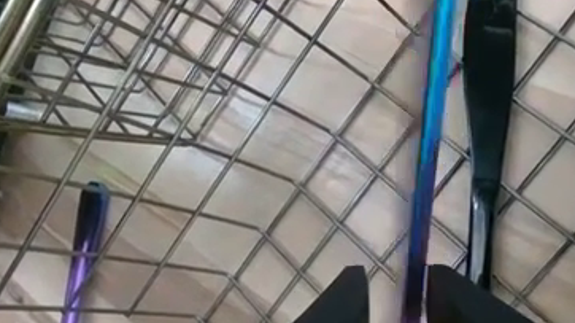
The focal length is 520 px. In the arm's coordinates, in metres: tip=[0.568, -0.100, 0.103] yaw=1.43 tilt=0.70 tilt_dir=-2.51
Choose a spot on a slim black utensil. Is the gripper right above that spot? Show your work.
Slim black utensil: pixel (491, 13)
Going straight down, the gripper lands at: (513, 274)
Offset right in the image ≈ -0.003 m
Offset up in the image ≈ 0.101 m
Image right, in the arm's axes = (cos(yaw), sin(yaw)) = (cos(1.43), sin(1.43)) = (0.140, 0.990)
Image up, in the arm's axes = (-sin(yaw), cos(yaw)) = (-0.990, 0.140)
Move = offset right × image right + offset up × image up = -0.003 × (0.140, 0.990) + 0.101 × (-0.990, 0.140) = (-0.100, 0.011) m
New position = tip + move = (0.568, -0.100) + (-0.100, 0.011) = (0.468, -0.089) m
Distance to move = √((-0.100)² + 0.011²) = 0.101 m
Lined up (within 0.02 m)? 0.101 ≥ 0.02, so no
